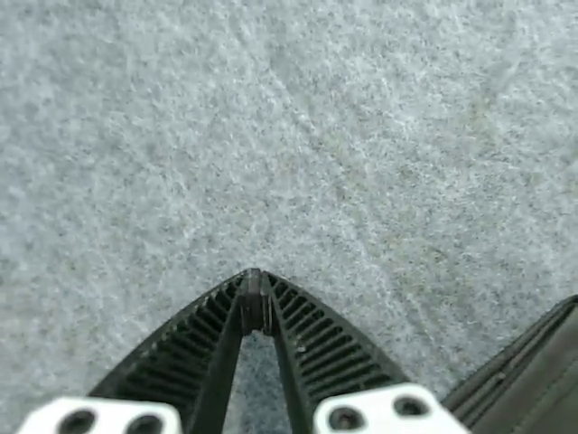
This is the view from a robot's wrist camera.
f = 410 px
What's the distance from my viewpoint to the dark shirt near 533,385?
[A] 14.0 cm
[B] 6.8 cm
[A]
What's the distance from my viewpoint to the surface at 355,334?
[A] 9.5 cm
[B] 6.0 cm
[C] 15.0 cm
[A]
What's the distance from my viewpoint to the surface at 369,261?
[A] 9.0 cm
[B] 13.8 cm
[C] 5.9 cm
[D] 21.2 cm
[B]
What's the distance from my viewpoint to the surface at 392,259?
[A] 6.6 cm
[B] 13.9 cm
[B]
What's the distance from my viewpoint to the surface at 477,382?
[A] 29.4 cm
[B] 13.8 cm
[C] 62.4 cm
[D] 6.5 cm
[B]
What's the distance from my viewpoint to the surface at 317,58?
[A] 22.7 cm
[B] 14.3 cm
[B]
